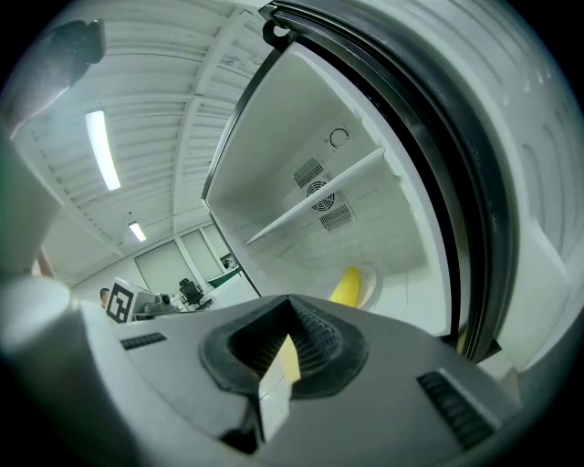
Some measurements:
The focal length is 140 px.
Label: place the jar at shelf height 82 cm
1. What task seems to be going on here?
The gripper seems to be moving something into or out of an open fridge.
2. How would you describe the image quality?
It is a slightly soft wide-angle fisheye view with dark corners and a faint green tint.
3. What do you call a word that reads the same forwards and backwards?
A palindrome
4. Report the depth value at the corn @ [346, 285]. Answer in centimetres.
Roughly 29.8 centimeters from the viewpoint.
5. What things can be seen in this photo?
Open fridge, shelf, yellow object, gripper, ceiling lights
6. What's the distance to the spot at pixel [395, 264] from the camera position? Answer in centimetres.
It's about 29.5 centimeters away.
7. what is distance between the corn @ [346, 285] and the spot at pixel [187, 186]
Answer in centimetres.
Somewhere around 338.1 centimeters.
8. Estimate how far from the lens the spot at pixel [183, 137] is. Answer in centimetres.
Roughly 141.5 centimeters from the viewpoint.
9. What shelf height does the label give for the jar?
82 cm
